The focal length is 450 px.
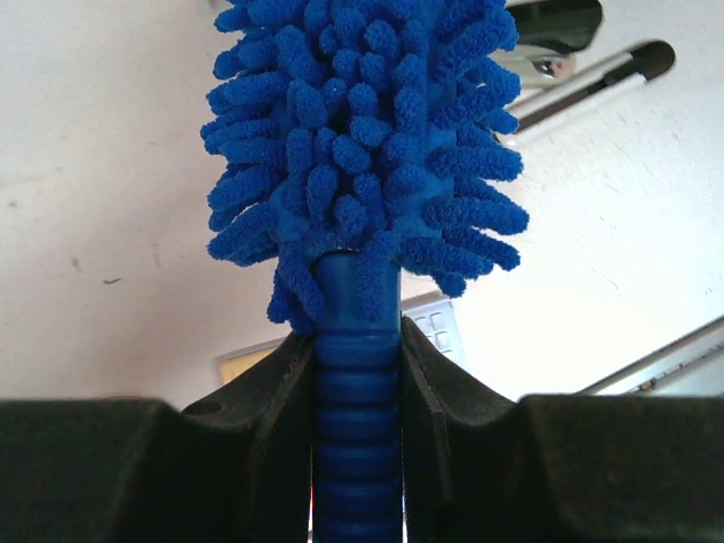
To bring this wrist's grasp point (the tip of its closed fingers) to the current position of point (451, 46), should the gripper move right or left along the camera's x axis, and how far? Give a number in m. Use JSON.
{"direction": "right", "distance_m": 0.024}

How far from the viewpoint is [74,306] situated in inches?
12.11

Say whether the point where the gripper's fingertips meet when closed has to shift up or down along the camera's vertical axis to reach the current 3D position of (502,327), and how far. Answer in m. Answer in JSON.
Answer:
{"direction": "down", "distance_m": 0.022}

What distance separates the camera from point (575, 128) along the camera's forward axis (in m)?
0.331

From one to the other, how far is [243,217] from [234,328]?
207 mm

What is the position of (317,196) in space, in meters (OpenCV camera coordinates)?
(-0.011, -0.018, 0.108)

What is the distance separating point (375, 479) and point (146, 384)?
248 mm

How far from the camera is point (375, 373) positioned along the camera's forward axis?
0.373 feet

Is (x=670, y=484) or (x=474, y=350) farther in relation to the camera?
(x=474, y=350)

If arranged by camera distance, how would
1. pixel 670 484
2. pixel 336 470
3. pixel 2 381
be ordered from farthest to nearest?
1. pixel 2 381
2. pixel 336 470
3. pixel 670 484

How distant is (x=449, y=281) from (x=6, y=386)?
1.094 feet

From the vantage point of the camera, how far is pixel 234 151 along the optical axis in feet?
0.397

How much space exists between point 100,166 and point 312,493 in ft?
0.986

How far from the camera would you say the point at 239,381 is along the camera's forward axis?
0.297 ft

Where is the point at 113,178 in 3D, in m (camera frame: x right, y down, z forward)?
(-0.179, -0.067, 0.317)

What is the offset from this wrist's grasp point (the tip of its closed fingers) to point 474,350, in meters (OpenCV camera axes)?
(0.081, 0.038, 0.164)

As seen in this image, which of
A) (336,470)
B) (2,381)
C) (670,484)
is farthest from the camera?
(2,381)

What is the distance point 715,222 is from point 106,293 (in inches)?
17.53

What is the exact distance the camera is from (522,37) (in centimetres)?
28.0

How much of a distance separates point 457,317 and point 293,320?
213mm

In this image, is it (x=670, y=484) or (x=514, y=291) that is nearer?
(x=670, y=484)

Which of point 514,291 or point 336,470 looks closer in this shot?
point 336,470

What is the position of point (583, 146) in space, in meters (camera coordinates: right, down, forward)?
(0.165, -0.093, 0.329)

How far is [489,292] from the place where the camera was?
1.041ft

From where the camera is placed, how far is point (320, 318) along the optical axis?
0.379ft

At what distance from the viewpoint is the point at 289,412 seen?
7.7 cm

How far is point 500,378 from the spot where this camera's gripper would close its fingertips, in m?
0.199
